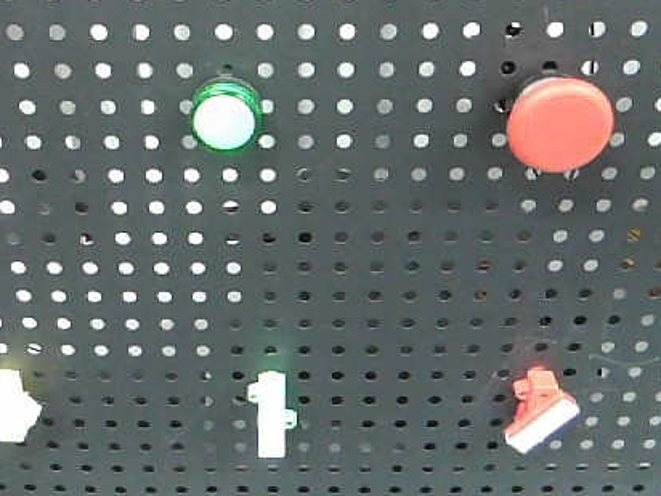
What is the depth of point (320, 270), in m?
0.350
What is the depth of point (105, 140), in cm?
32.1
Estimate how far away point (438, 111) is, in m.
0.316
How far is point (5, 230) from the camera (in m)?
0.343
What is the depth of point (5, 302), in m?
0.362
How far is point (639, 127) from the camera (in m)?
0.322
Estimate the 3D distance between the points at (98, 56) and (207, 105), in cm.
4.6
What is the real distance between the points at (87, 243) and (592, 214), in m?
0.219
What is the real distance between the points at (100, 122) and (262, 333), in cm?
12.5
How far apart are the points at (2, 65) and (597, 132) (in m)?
0.229
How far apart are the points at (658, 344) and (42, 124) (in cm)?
29.8
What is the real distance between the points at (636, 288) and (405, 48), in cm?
16.2
